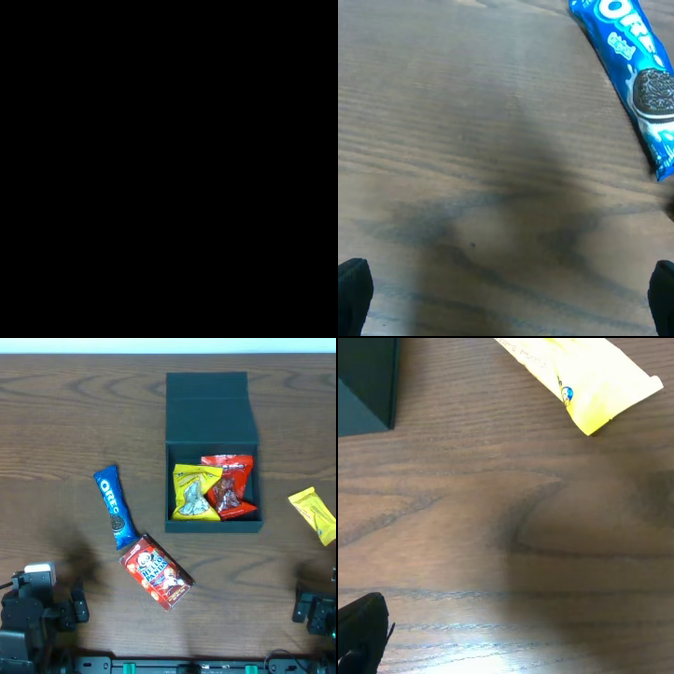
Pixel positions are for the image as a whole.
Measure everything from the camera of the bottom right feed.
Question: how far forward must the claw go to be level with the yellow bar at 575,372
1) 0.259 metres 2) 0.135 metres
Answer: 2

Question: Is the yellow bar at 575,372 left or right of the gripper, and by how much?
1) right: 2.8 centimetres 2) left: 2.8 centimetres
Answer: 1

